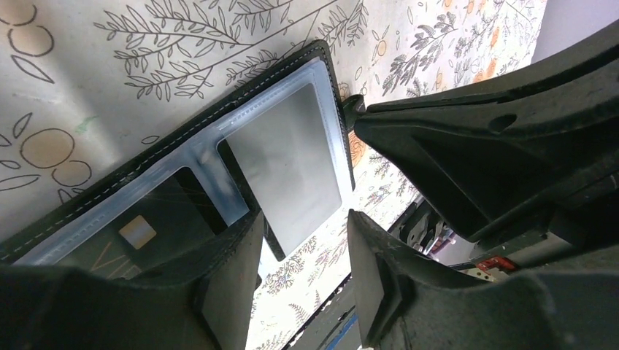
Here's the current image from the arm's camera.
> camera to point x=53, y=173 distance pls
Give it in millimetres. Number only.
93
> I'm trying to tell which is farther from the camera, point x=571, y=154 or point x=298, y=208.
point x=298, y=208
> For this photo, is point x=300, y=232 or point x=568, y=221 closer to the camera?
point x=568, y=221
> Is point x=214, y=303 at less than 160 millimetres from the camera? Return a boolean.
true
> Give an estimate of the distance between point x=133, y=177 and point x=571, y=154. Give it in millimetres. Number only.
137
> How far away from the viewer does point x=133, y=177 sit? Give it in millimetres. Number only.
104
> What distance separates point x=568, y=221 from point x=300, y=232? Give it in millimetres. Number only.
121
